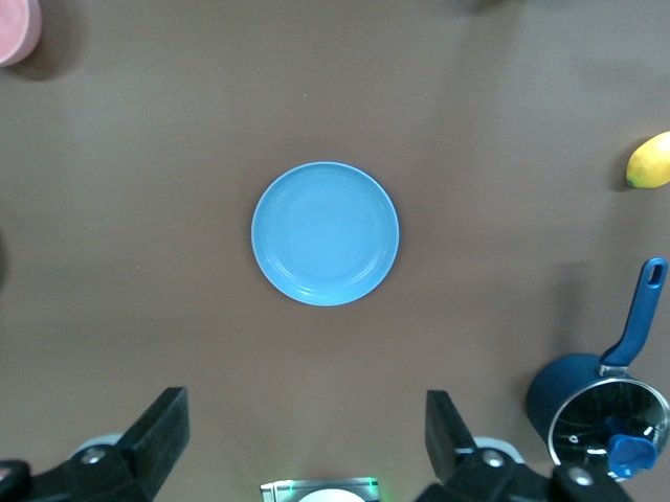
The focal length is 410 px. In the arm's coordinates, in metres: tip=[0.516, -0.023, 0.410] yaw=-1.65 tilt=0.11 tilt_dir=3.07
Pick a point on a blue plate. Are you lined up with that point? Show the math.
Blue plate: at (326, 234)
Spot straight below the gripper: (326, 230)
Error right in the image ≈ 0.000 m
Error up in the image ≈ -0.007 m
Image right, in the arm's axes = (cos(yaw), sin(yaw)) = (cos(-1.65), sin(-1.65)) = (-0.079, -0.997)
Image up, in the arm's axes = (-sin(yaw), cos(yaw)) = (0.997, -0.079)
Move = error right × image right + error up × image up = 0.000 × (-0.079, -0.997) + (-0.007) × (0.997, -0.079) = (-0.007, 0.001) m
New position = tip + move = (0.516, -0.023) + (-0.007, 0.001) = (0.509, -0.022) m
Length of the move = √((-0.007)² + 0.001²) = 0.007 m
Lined up (within 0.02 m)? 0.007 < 0.02, so yes
